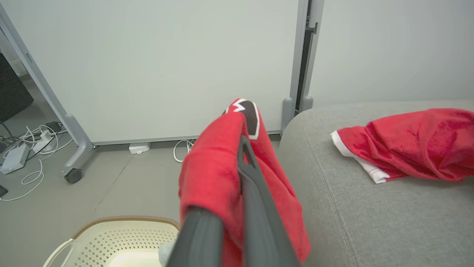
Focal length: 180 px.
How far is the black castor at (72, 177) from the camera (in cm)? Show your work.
Real span ~ 7.1 cm
Endpoints: (68, 182), (80, 169)
Span in the image = sqrt((80 - 68)**2 + (182 - 169)**2) = 18 px
Distance = focal length * real span / span in the image = 180 * 7.1 / 18 = 71.0 cm
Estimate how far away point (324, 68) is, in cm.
64.8
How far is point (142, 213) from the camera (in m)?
0.627
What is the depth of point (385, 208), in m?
0.215
